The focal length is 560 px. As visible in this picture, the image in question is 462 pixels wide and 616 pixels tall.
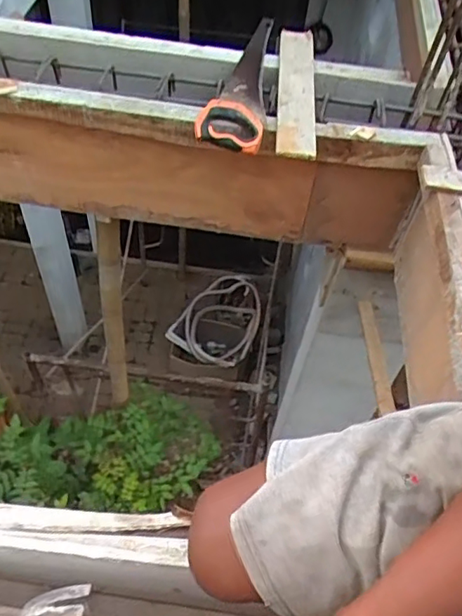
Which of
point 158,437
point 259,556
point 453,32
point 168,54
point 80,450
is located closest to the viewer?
point 259,556

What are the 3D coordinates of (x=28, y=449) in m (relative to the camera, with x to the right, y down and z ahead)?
(-0.667, 0.464, 1.853)

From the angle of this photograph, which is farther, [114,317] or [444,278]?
[114,317]

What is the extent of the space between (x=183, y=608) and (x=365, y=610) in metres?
0.500

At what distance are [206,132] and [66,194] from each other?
0.423 meters

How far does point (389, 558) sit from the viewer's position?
1.551ft

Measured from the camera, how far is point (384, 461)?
500 mm

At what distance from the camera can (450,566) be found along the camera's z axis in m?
0.422

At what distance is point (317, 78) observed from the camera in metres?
1.250

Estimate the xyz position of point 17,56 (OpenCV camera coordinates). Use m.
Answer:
(-0.462, -0.545, 1.197)

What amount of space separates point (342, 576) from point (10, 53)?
1.191m

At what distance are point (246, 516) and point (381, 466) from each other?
0.127m

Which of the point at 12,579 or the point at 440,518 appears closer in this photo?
the point at 440,518

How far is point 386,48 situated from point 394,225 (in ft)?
4.955

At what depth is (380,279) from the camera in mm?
1495

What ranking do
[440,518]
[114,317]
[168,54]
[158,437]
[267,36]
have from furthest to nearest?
1. [158,437]
2. [114,317]
3. [267,36]
4. [168,54]
5. [440,518]

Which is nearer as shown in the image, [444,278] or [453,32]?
[444,278]

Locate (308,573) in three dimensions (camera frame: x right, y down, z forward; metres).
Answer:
(0.068, 0.234, 0.501)

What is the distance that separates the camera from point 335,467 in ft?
1.657

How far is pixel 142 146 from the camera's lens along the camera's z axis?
3.887ft

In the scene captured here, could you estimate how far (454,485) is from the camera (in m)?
0.462

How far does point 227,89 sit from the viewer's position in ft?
3.960

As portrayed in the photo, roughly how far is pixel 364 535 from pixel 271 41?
1175 millimetres
